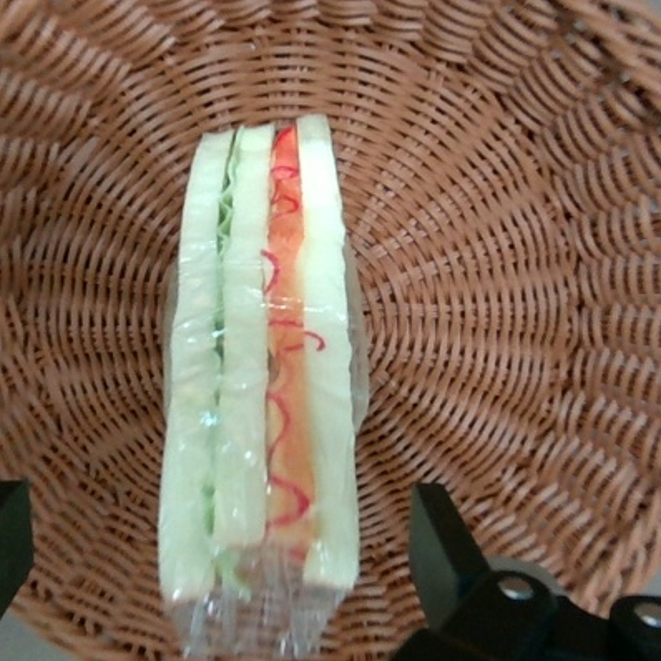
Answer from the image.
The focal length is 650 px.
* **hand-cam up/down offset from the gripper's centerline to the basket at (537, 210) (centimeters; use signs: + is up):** +6.7
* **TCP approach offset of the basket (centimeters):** 9.0
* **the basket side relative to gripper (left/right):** right
